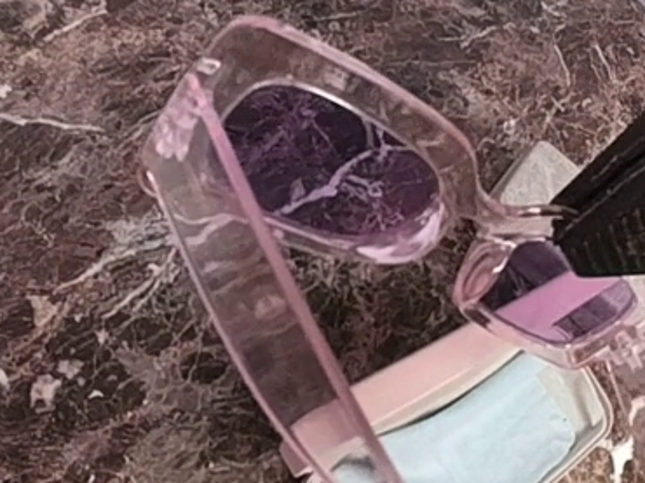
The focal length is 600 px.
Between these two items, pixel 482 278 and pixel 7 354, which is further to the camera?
pixel 7 354

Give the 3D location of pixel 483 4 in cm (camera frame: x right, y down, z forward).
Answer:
(12.1, -18.3, 42.5)

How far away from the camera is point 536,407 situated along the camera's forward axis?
10.91 inches

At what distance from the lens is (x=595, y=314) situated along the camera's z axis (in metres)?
0.152

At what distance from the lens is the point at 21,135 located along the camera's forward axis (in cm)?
27.6

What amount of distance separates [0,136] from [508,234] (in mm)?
254

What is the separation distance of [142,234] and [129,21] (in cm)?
13.9

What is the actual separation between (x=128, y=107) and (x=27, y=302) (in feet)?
0.378

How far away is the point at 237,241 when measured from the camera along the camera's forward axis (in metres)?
0.106

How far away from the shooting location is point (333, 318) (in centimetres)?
27.9

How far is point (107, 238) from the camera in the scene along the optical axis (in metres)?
0.266

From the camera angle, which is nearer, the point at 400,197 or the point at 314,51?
the point at 314,51

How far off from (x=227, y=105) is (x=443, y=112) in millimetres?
279

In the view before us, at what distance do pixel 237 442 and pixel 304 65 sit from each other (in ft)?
0.605

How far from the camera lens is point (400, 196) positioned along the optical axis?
0.399 ft

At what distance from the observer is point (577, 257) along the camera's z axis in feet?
0.436

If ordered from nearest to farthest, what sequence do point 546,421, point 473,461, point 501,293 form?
point 501,293, point 473,461, point 546,421

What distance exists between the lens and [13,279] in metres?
0.245

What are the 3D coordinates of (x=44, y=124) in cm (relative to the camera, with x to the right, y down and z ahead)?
(-14.3, -6.0, 28.2)

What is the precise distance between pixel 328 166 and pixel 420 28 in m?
0.313

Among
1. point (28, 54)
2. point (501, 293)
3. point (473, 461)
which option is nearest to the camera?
point (501, 293)

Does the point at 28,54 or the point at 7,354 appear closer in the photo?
the point at 7,354

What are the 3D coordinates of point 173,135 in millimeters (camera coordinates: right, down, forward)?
(-25, -18, 98)
